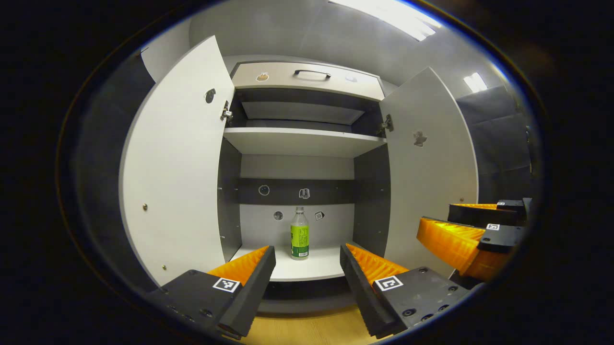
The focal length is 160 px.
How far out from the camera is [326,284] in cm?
52.3

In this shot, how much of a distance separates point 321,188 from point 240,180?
34.7 centimetres

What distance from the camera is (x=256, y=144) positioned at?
19.02 inches

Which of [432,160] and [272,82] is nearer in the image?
[432,160]

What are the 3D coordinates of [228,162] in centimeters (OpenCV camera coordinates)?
(-25.3, -4.3, 44.7)

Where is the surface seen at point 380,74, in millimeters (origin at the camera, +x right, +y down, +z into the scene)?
(1122, -1733, 1665)

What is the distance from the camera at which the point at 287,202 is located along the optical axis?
2.047 feet

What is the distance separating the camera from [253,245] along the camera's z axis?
1.887ft

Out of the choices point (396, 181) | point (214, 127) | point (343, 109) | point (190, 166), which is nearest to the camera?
point (190, 166)

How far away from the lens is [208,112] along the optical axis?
247mm

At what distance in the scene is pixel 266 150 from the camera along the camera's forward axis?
56.2 cm

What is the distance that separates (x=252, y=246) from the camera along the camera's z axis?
0.57m

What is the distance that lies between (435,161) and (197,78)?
0.50 metres

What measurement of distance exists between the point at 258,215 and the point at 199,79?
0.58m

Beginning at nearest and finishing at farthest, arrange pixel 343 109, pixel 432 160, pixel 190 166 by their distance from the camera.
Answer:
pixel 190 166 → pixel 432 160 → pixel 343 109

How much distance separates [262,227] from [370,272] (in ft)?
1.94

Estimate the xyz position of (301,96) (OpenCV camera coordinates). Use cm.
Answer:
(-1.8, -28.9, 43.9)

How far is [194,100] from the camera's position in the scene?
0.598 ft

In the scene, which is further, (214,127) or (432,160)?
(214,127)

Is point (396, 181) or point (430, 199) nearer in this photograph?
point (430, 199)

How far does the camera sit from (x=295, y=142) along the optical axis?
470mm

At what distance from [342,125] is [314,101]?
24.5cm

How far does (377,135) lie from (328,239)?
1.754 feet
